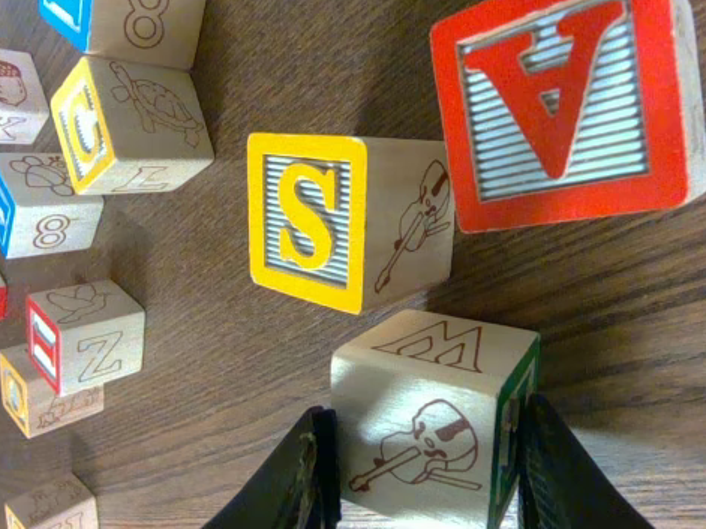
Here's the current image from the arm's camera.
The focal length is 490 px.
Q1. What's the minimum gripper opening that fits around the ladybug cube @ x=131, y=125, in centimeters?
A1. 4.2

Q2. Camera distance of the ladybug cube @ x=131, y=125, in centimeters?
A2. 13.3

